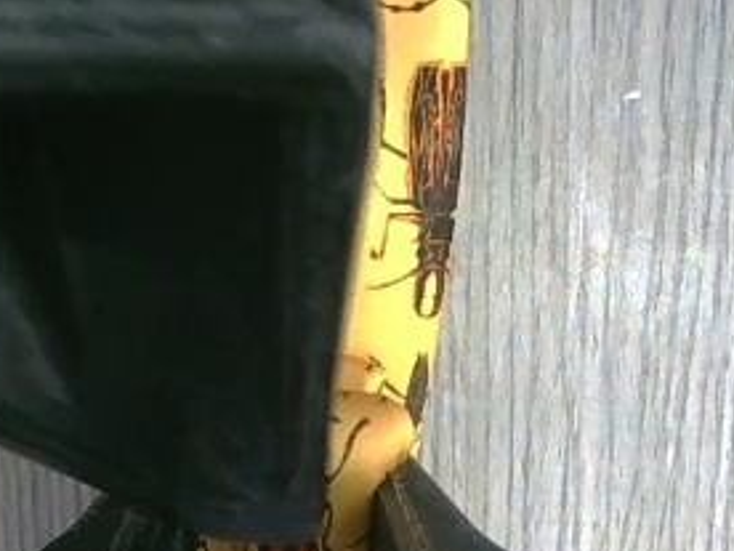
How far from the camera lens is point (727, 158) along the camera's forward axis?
15.8 cm

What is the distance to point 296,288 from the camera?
6.8 centimetres

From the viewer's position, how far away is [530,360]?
15.9cm

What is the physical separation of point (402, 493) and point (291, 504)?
0.026 m

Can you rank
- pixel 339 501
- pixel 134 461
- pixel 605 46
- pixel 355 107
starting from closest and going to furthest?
1. pixel 355 107
2. pixel 134 461
3. pixel 339 501
4. pixel 605 46

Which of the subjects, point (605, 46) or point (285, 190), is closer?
point (285, 190)

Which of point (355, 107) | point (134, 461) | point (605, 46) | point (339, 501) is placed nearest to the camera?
point (355, 107)

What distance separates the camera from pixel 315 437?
0.087 m

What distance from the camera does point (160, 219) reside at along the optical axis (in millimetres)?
64

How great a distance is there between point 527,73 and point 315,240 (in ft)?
0.324

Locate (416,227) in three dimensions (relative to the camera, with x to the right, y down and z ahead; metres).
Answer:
(0.006, -0.006, 0.135)

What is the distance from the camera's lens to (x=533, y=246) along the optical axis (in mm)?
157

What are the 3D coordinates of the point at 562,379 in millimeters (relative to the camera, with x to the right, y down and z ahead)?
(29, 16, 159)

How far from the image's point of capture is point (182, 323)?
0.243ft

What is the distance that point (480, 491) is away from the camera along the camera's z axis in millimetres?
160

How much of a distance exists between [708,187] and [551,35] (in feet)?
0.106

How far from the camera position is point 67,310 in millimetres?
73

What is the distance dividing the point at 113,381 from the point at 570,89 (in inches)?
3.77

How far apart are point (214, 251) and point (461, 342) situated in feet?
0.312

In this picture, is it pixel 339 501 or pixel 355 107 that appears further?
pixel 339 501

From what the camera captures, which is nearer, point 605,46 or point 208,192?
point 208,192

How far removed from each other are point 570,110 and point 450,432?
0.051m

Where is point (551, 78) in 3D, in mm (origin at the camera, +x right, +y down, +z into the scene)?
(26, -28, 155)
